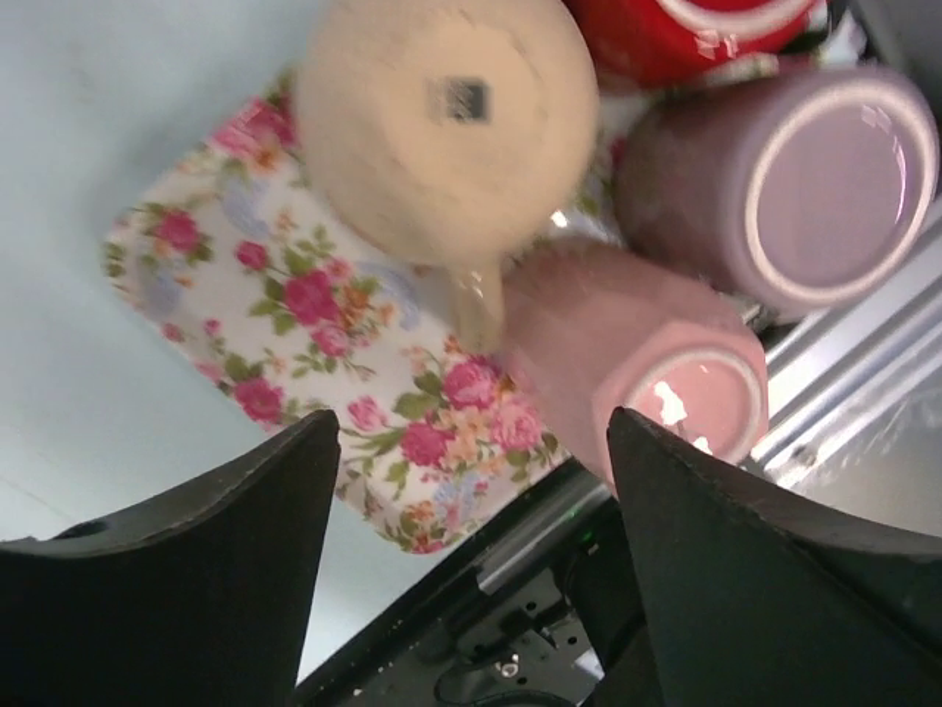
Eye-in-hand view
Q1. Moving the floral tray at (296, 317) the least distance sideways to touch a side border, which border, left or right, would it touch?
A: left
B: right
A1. A

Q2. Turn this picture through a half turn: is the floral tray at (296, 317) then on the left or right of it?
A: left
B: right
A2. B

